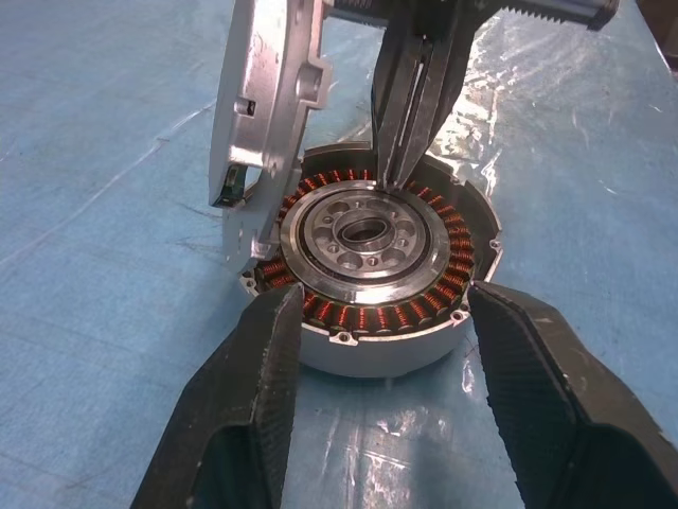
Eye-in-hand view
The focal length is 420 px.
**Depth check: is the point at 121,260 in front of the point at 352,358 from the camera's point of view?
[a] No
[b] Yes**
a

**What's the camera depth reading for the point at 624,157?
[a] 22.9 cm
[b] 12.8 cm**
a

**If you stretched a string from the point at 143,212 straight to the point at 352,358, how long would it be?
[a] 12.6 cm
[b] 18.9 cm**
a

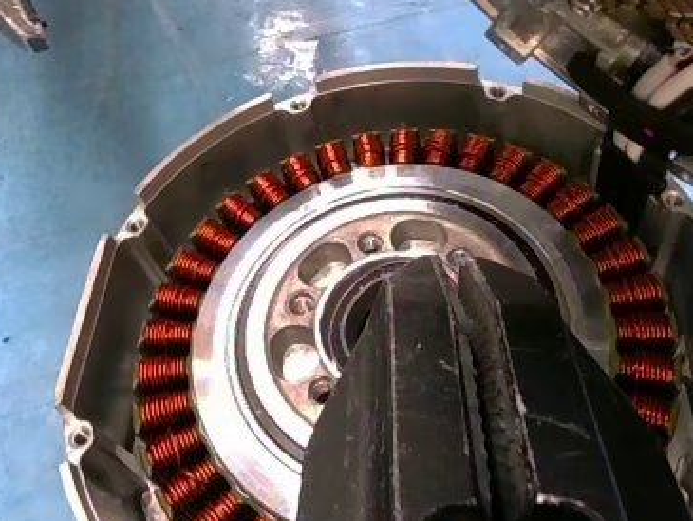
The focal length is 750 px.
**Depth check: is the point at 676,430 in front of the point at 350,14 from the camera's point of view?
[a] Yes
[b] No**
a

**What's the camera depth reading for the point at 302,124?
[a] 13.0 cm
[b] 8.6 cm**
a

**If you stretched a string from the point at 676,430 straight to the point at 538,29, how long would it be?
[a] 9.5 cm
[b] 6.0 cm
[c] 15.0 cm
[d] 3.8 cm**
b

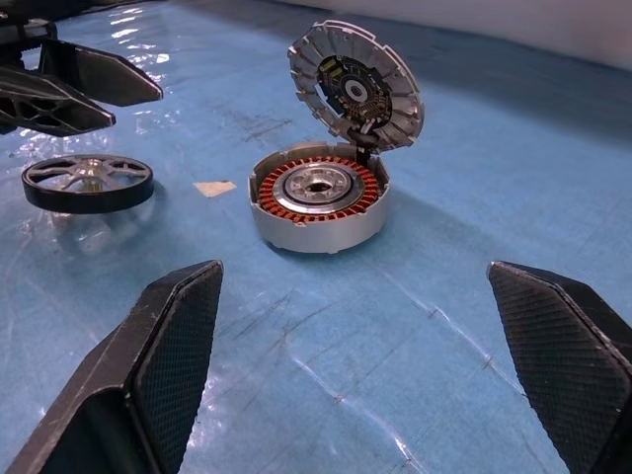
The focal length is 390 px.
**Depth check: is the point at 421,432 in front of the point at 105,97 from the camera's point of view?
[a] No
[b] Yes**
b

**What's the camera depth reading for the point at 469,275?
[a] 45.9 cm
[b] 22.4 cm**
b

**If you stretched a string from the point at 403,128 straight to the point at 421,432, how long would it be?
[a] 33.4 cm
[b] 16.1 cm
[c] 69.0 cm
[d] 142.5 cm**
b

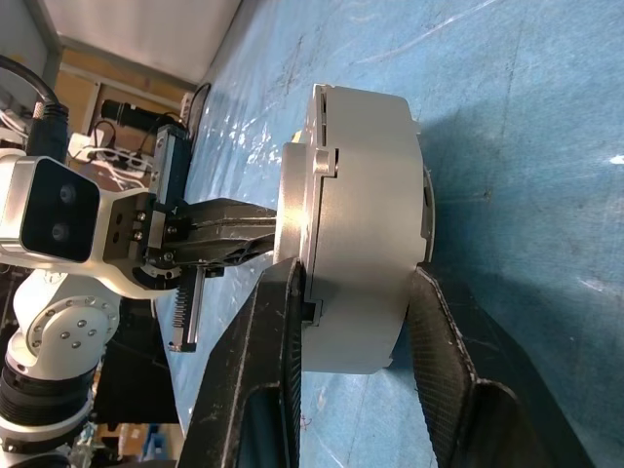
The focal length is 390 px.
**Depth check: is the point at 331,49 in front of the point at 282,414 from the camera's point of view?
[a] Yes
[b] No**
b

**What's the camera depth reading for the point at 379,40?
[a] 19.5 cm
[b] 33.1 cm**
a

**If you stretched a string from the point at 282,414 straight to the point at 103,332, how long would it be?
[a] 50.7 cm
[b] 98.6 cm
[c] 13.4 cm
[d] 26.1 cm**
d

